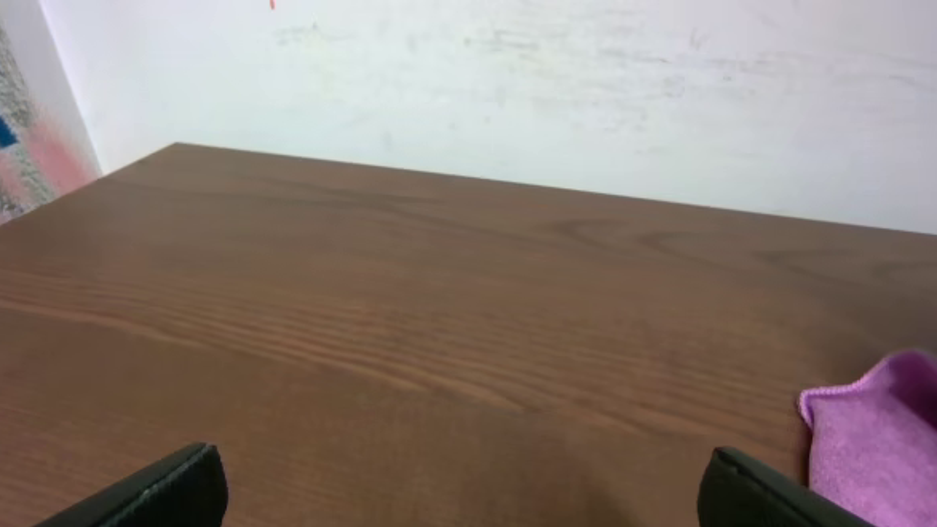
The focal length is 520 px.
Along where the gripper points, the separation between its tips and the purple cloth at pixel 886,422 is 7.1 inches.
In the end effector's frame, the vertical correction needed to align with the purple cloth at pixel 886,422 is 5.6 inches down.
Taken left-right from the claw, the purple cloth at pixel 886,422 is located 10.5 inches to the right.
